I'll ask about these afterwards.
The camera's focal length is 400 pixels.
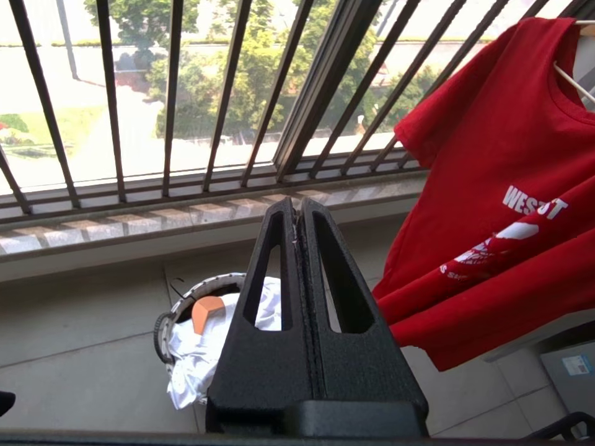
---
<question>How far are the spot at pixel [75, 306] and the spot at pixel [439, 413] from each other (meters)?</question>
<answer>1.35 meters</answer>
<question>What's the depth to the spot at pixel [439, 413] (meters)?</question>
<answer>1.53 meters</answer>
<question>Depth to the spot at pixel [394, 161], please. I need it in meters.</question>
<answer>1.56 meters</answer>
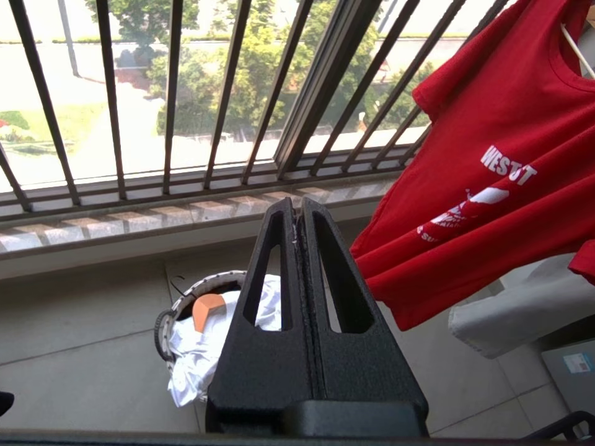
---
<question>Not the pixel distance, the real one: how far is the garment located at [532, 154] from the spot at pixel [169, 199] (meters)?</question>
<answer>0.93 meters</answer>
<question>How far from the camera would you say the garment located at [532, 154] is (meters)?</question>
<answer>0.56 meters</answer>
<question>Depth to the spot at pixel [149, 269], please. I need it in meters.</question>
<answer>1.36 meters</answer>
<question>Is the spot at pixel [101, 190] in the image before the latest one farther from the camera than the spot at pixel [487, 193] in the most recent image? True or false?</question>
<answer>true</answer>
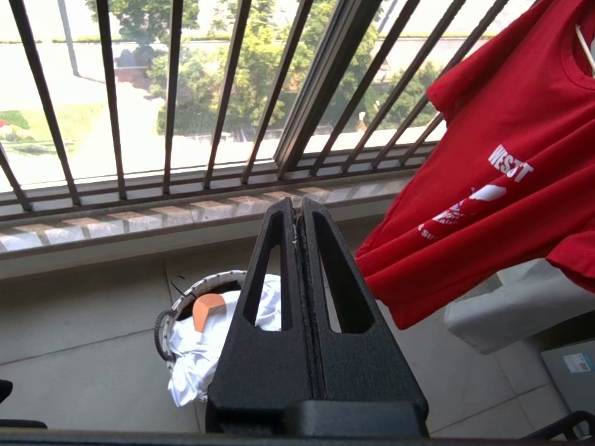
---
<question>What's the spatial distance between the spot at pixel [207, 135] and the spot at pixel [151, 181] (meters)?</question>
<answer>0.22 meters</answer>
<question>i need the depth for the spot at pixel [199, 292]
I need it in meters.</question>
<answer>1.09 meters</answer>
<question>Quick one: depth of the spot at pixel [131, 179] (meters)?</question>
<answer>1.10 meters</answer>
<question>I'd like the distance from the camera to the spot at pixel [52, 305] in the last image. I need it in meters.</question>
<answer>1.20 meters</answer>
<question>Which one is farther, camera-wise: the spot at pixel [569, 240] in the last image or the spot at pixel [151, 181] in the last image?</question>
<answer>the spot at pixel [151, 181] in the last image</answer>
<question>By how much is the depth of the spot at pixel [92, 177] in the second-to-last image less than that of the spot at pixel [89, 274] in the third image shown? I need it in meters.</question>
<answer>0.23 meters</answer>
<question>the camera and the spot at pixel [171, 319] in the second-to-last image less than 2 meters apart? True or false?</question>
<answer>true</answer>
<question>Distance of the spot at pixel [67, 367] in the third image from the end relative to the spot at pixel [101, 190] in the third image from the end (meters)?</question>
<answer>0.55 meters</answer>
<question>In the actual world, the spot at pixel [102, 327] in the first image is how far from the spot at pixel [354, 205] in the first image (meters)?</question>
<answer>0.96 meters</answer>
